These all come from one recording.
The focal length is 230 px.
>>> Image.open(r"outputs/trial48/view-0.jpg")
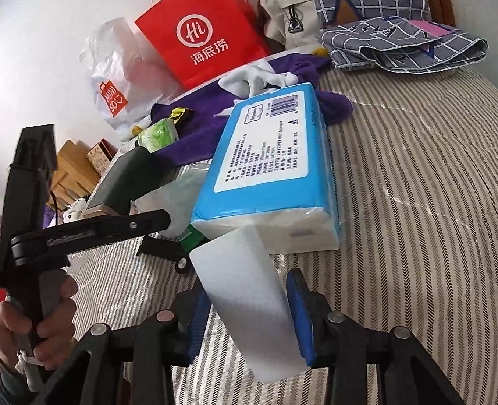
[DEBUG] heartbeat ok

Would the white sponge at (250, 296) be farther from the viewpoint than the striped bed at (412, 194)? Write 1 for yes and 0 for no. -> 0
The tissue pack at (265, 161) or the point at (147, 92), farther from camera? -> point at (147, 92)
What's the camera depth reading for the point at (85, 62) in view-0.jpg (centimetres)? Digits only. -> 41
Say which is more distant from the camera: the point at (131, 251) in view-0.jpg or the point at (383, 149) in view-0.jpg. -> point at (131, 251) in view-0.jpg
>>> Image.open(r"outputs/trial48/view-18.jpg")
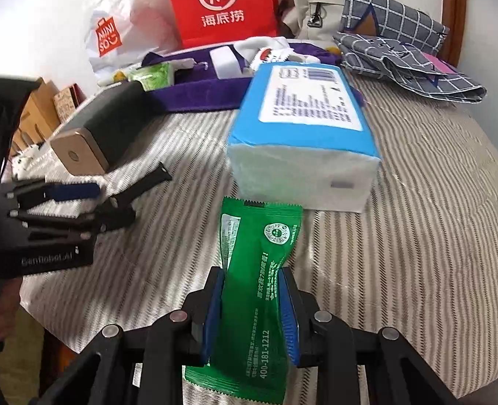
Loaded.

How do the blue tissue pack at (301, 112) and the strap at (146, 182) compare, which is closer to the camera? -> blue tissue pack
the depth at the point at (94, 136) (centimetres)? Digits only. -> 19
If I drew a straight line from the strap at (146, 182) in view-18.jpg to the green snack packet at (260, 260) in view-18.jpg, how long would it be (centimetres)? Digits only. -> 14
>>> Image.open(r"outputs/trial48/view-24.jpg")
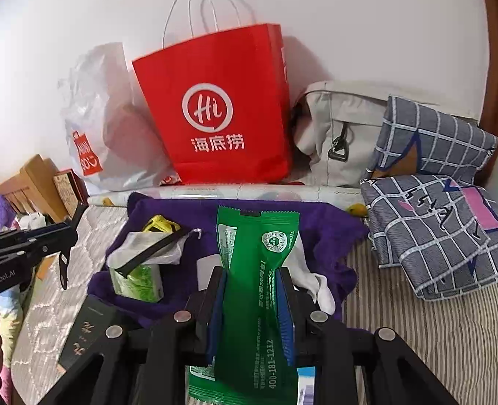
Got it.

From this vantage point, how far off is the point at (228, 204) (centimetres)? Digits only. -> 35
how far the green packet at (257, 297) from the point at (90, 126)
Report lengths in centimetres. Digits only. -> 43
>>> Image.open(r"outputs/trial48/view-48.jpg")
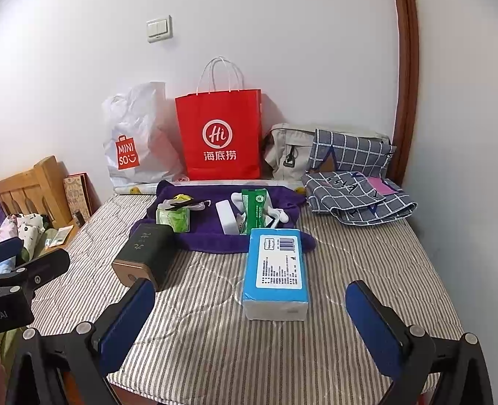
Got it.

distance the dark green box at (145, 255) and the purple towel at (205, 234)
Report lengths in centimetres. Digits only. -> 13
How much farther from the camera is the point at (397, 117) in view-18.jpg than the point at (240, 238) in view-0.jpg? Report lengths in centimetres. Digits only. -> 13
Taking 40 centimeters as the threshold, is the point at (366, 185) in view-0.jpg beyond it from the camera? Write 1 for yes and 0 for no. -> 0
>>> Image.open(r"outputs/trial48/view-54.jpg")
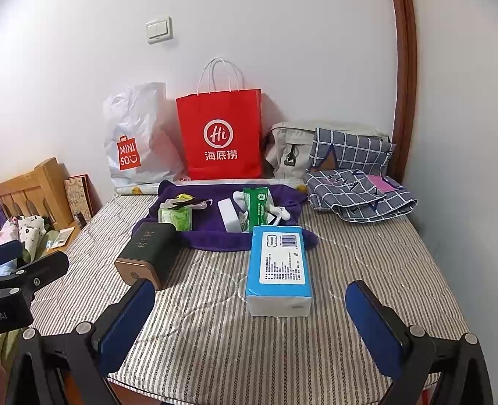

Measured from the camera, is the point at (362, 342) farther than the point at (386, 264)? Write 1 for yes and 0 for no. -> 0
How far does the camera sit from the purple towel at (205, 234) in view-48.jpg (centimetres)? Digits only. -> 43
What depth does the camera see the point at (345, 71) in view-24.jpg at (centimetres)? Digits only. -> 35
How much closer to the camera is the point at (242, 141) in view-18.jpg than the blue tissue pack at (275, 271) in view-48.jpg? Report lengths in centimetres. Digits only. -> 20
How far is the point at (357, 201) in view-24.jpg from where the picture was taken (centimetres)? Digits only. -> 31
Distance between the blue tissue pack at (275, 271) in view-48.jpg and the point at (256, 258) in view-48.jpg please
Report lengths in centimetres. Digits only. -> 4
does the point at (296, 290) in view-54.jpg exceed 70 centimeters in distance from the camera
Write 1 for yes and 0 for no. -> 0
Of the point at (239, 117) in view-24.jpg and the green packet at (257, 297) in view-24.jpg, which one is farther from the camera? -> point at (239, 117) in view-24.jpg
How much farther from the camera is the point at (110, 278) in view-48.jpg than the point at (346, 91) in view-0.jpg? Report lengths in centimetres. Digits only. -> 11
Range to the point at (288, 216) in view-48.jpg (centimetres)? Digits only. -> 46
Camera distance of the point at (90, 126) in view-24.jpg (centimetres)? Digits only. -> 34
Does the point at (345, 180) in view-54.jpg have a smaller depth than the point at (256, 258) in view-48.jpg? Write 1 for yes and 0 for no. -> 0
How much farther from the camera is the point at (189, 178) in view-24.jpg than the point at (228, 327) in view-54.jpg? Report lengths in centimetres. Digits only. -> 15
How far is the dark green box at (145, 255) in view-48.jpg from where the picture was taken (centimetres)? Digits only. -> 35
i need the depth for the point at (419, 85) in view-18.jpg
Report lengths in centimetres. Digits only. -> 25
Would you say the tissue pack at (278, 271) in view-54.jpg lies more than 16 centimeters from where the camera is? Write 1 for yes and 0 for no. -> 1
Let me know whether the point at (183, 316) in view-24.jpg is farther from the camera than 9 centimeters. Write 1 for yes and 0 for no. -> 0
